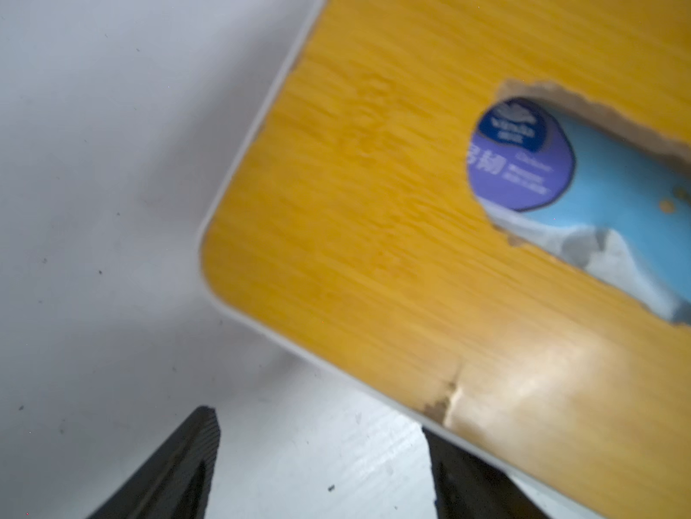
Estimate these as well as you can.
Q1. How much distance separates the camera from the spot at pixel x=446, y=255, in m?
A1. approx. 0.072 m

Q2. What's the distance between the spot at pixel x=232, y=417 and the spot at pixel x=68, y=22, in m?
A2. approx. 0.237 m

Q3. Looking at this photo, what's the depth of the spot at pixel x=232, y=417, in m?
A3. approx. 0.152 m

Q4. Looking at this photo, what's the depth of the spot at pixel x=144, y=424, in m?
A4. approx. 0.148 m

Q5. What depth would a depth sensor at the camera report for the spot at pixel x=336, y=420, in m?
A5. approx. 0.157 m

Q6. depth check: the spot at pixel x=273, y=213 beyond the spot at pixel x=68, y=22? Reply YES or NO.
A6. NO

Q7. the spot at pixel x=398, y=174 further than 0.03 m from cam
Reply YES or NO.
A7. YES

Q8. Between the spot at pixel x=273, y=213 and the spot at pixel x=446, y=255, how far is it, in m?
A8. approx. 0.043 m

